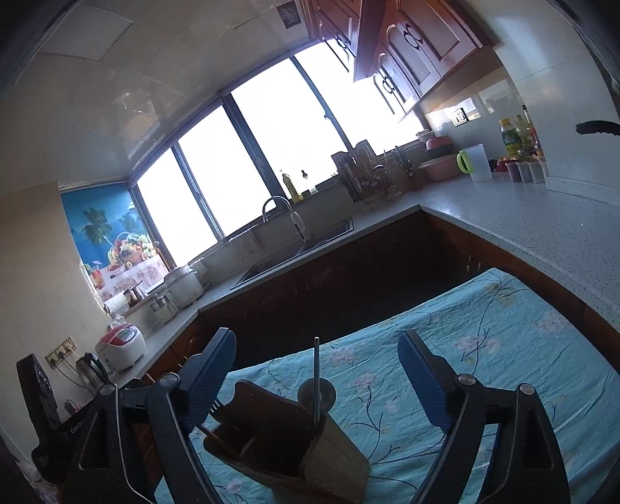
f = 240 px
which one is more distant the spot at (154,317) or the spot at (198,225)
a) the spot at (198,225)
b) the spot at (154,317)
a
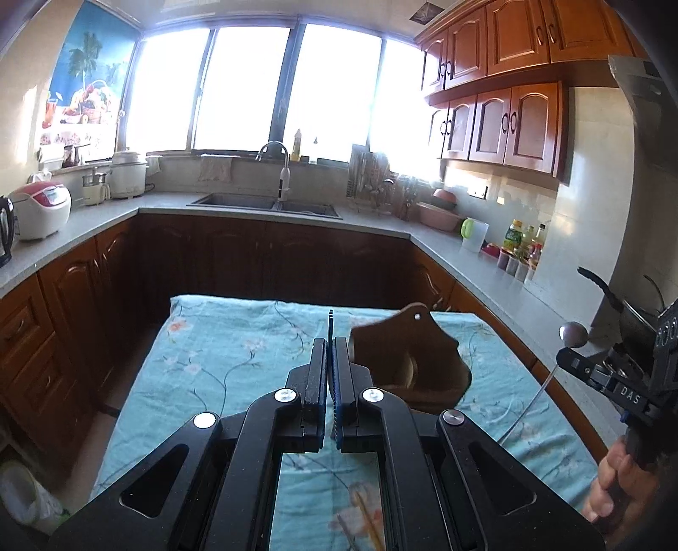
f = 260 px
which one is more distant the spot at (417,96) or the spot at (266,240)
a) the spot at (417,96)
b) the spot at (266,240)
a
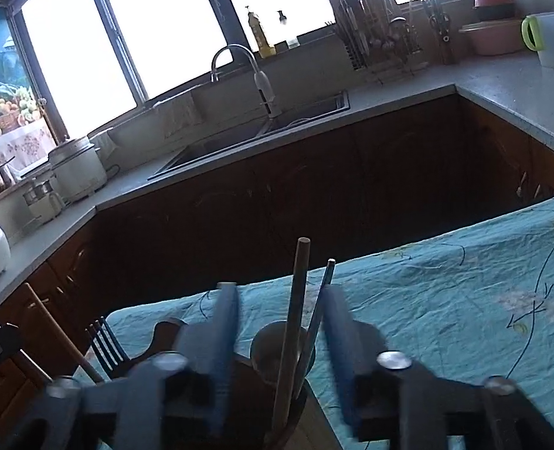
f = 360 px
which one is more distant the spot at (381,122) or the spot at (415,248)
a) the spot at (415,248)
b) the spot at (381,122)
b
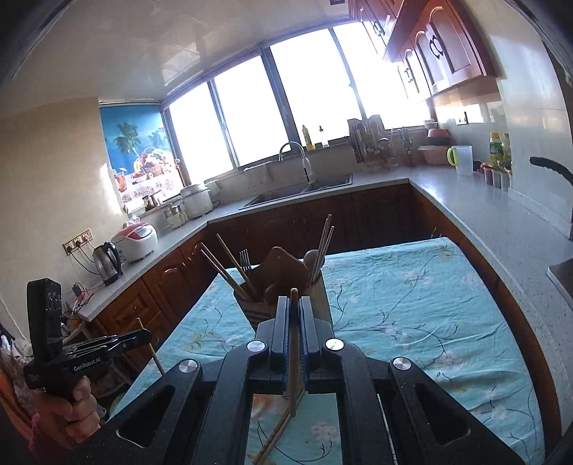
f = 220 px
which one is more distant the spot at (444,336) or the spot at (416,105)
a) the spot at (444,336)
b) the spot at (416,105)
b
